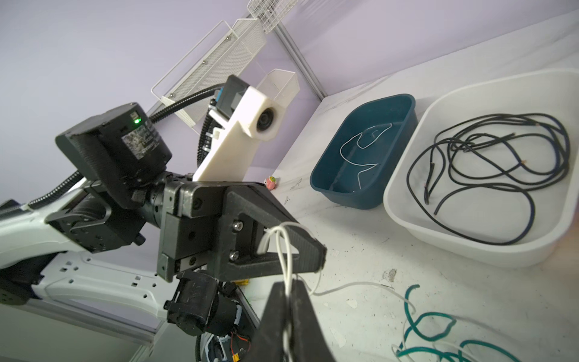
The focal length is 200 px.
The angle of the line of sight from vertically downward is 61°.
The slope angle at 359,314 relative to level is 0°.
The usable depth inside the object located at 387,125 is 6cm.
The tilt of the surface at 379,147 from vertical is 87°.
